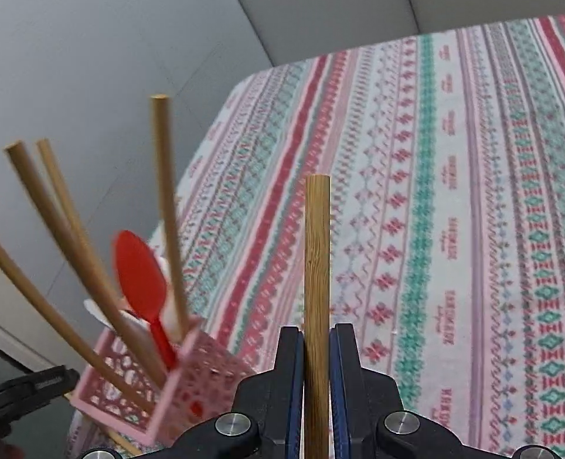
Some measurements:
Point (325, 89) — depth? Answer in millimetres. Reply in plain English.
The z-distance from the camera to point (325, 89) is 519 millimetres.
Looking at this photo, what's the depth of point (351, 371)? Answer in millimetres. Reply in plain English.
In camera coordinates, point (351, 371) has a depth of 82 millimetres.
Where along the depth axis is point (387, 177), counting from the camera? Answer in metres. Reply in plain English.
The distance between the lens and point (387, 177) is 0.378 metres.
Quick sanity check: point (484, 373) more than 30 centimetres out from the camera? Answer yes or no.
no
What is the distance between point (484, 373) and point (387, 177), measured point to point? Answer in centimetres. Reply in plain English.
The direct distance between point (484, 373) and point (387, 177) works out to 19.8 centimetres.
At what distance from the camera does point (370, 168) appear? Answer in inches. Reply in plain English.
Point (370, 168) sits 15.6 inches from the camera.
